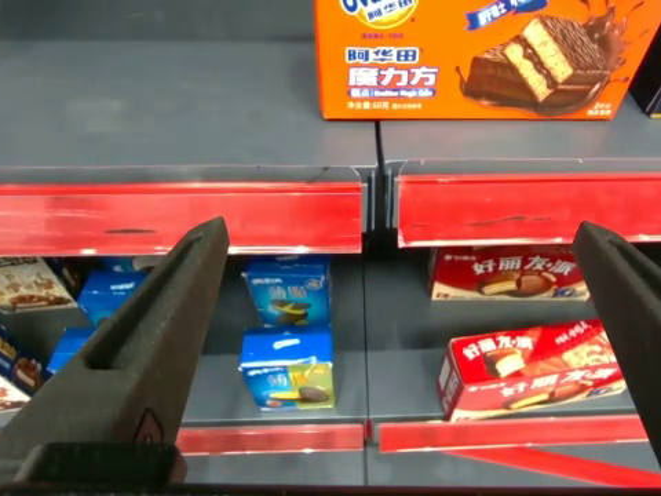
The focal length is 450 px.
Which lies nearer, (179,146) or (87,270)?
(179,146)

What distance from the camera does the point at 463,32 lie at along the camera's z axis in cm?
22.2

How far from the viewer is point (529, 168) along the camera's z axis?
0.772 ft

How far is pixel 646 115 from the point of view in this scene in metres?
0.254

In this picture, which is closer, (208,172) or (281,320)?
(208,172)

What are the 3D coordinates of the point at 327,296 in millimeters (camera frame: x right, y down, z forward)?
(-3, 62, 572)

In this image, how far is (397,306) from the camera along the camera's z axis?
0.647 meters

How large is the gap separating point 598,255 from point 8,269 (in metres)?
0.678

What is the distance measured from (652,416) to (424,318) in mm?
557

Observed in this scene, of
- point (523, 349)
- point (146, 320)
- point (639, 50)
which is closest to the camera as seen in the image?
point (146, 320)

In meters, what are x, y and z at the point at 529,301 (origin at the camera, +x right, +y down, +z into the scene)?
(0.291, 0.078, 0.633)

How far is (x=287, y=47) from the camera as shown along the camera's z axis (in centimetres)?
32.5

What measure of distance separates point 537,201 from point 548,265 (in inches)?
15.48

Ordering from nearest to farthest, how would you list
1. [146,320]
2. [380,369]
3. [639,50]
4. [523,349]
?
[146,320] < [639,50] < [523,349] < [380,369]

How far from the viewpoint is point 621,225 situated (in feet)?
0.783

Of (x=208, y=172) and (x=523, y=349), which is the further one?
(x=523, y=349)

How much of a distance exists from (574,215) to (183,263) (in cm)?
21.5

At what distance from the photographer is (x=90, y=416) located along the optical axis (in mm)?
71

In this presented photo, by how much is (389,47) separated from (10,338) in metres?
0.548

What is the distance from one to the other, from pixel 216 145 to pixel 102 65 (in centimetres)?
12.9

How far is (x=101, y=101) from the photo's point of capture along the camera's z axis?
0.962ft

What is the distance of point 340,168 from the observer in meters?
0.243

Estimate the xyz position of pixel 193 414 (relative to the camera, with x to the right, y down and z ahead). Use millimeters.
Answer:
(-167, 205, 572)
